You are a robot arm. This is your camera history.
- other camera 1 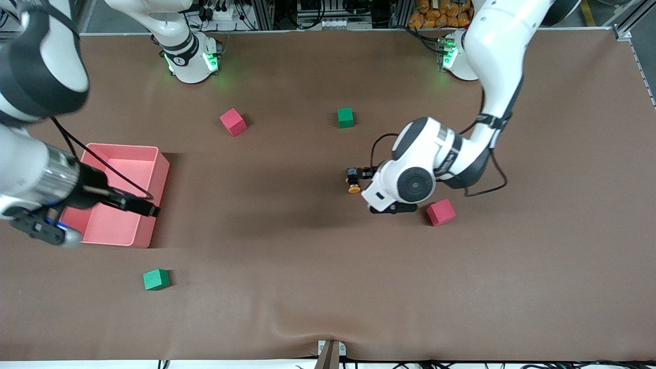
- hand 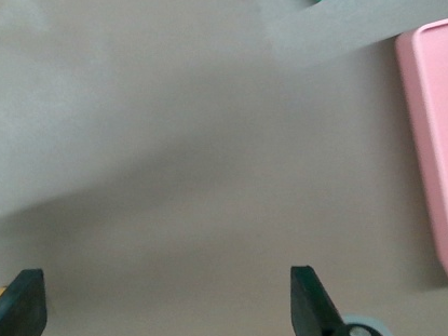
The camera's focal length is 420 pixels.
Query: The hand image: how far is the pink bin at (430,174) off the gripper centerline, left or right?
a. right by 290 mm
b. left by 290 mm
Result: a. right by 290 mm
